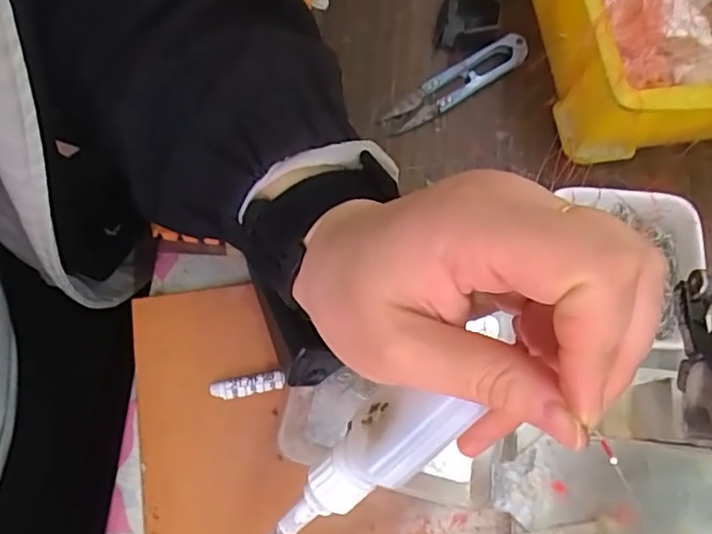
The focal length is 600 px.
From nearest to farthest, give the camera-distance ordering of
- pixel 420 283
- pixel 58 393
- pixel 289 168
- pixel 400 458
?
pixel 420 283 < pixel 400 458 < pixel 289 168 < pixel 58 393

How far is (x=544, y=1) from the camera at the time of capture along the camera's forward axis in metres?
0.349

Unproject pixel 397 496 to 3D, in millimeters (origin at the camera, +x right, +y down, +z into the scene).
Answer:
(20, 110, 292)

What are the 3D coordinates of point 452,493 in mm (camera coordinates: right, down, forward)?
(47, 110, 296)

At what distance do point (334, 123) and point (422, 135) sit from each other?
11.3cm

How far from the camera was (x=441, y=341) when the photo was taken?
0.580 feet

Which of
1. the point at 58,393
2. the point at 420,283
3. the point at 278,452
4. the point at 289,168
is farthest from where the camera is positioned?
the point at 58,393

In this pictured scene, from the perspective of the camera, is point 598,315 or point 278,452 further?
point 278,452

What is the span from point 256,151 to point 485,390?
0.411 ft

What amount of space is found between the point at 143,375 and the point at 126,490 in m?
0.054

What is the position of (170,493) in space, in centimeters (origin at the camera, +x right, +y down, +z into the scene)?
(-8.8, 10.8, 29.0)

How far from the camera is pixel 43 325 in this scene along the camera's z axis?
0.381 meters

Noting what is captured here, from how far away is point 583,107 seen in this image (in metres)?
0.329

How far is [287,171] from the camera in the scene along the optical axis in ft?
0.771

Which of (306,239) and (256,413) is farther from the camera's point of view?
(256,413)

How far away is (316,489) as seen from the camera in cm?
22.1

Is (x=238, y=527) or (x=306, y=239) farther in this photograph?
(x=238, y=527)

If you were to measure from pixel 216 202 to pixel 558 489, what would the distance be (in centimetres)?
20.0

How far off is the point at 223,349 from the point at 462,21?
0.245 meters

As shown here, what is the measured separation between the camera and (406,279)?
175 millimetres

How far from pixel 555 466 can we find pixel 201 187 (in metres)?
0.203

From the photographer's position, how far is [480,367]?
0.563 feet

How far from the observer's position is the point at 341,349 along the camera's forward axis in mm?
210
